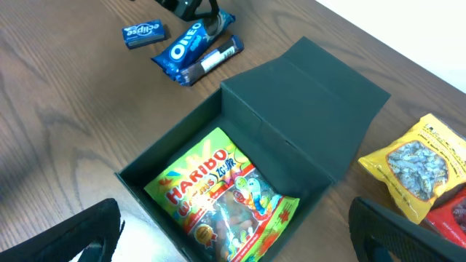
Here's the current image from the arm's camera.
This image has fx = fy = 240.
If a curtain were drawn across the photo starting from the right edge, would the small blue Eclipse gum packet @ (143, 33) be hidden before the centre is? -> no
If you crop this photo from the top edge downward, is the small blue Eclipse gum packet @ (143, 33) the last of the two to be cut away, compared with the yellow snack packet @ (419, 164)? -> no
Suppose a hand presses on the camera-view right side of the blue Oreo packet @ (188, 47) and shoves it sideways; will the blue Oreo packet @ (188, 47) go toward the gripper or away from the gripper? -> away from the gripper
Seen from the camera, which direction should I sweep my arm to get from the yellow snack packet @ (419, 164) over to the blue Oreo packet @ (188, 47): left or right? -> left
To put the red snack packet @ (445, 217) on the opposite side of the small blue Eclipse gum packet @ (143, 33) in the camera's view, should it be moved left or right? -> left
